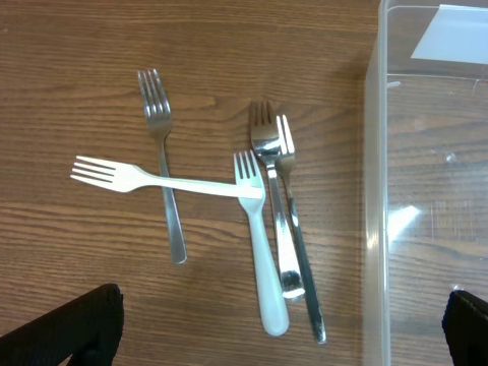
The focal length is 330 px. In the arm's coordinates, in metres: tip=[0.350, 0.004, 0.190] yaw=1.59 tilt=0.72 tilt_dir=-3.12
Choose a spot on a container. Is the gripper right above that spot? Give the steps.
Container: at (486, 98)
Going straight down, the gripper lands at: (282, 281)
Gap right in the picture ≈ 0.202 m
Gap up in the picture ≈ 0.179 m
Picture right, in the arm's axes = (cos(yaw), sin(yaw)) = (cos(1.59), sin(1.59)) = (-0.019, 1.000)
Picture up, in the arm's axes = (-sin(yaw), cos(yaw)) = (-1.000, -0.019)
Move = gap right × picture right + gap up × picture up = 0.202 × (-0.019, 1.000) + 0.179 × (-1.000, -0.019) = (-0.183, 0.199) m
New position = tip + move = (0.350, 0.004) + (-0.183, 0.199) = (0.167, 0.203) m
Length of the move = √((-0.183)² + 0.199²) = 0.270 m
Lined up (within 0.02 m)? 0.270 ≥ 0.02, so no
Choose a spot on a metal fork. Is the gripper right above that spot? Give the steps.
Metal fork: at (265, 138)
Going straight down, the gripper lands at: (282, 281)
Gap right in the picture ≈ -0.018 m
Gap up in the picture ≈ 0.127 m
Picture right, in the arm's axes = (cos(yaw), sin(yaw)) = (cos(1.59), sin(1.59)) = (-0.019, 1.000)
Picture up, in the arm's axes = (-sin(yaw), cos(yaw)) = (-1.000, -0.019)
Move = gap right × picture right + gap up × picture up = -0.018 × (-0.019, 1.000) + 0.127 × (-1.000, -0.019) = (-0.127, -0.020) m
New position = tip + move = (0.350, 0.004) + (-0.127, -0.020) = (0.223, -0.016) m
Length of the move = √((-0.127)² + (-0.020)²) = 0.129 m
Lined up (within 0.02 m)? 0.129 ≥ 0.02, so no
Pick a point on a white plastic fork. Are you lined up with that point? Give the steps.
White plastic fork: at (120, 177)
Going straight down, the gripper lands at: (282, 281)
Gap right in the picture ≈ -0.152 m
Gap up in the picture ≈ 0.090 m
Picture right, in the arm's axes = (cos(yaw), sin(yaw)) = (cos(1.59), sin(1.59)) = (-0.019, 1.000)
Picture up, in the arm's axes = (-sin(yaw), cos(yaw)) = (-1.000, -0.019)
Move = gap right × picture right + gap up × picture up = -0.152 × (-0.019, 1.000) + 0.090 × (-1.000, -0.019) = (-0.087, -0.154) m
New position = tip + move = (0.350, 0.004) + (-0.087, -0.154) = (0.263, -0.150) m
Length of the move = √((-0.087)² + (-0.154)²) = 0.177 m
Lined up (within 0.02 m)? 0.177 ≥ 0.02, so no
